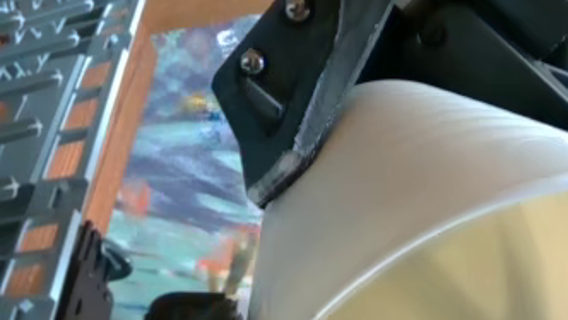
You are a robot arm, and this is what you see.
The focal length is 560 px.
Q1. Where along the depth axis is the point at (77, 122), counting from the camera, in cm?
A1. From where the picture was taken, the point at (77, 122) is about 44.2 cm away.

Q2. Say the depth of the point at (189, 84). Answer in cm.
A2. In this image, the depth of the point at (189, 84) is roughly 82.6 cm.

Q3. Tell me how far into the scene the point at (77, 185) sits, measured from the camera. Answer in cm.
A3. From the viewpoint of this photo, the point at (77, 185) is 37.8 cm away.

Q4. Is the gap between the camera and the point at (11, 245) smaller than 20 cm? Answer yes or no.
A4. No

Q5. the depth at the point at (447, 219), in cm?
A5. The point at (447, 219) sits 7.3 cm from the camera.

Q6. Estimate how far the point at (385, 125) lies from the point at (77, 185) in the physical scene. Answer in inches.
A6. The distance separating the point at (77, 185) and the point at (385, 125) is roughly 12.5 in.

